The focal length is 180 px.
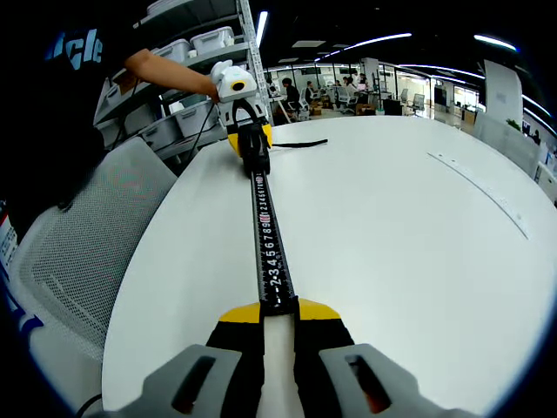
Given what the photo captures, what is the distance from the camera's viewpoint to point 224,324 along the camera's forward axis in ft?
0.244

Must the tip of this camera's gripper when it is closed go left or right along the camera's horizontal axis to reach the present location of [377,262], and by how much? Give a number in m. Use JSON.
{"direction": "right", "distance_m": 0.078}

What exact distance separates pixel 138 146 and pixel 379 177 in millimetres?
497

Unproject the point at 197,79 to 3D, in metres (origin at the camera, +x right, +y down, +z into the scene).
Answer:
(-0.193, -0.313, 0.307)

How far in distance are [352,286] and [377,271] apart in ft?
0.086

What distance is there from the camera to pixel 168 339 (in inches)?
4.22

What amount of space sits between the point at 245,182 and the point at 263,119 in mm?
141

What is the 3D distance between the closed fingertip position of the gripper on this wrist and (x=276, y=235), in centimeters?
6.5

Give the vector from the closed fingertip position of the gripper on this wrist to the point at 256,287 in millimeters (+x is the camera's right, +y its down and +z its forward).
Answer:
(-25, -2, 17)

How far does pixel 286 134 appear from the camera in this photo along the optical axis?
0.505 m

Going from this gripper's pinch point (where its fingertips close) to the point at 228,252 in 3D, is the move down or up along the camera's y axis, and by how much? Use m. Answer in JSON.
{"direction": "up", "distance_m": 0.024}

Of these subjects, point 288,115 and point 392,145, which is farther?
point 288,115

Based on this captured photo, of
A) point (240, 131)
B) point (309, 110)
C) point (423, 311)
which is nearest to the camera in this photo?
point (423, 311)

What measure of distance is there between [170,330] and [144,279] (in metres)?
0.085

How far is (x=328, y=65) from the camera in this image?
4473 millimetres

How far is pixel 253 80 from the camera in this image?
27.8 cm

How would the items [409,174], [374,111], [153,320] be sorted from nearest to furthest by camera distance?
[153,320], [409,174], [374,111]

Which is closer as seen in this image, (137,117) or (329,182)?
(329,182)

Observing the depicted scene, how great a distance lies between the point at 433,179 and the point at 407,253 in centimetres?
17.8

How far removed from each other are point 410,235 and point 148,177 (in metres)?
0.474

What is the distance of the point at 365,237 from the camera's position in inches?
6.43

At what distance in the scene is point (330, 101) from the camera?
4.805 m

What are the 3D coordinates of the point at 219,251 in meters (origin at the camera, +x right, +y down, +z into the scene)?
(-0.065, 0.038, 0.183)

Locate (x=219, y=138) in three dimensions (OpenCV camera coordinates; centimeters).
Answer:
(-38.9, -48.3, 104.5)

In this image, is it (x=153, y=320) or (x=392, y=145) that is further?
(x=392, y=145)

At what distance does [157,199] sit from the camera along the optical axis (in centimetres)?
33.9

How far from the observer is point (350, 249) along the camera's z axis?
156mm
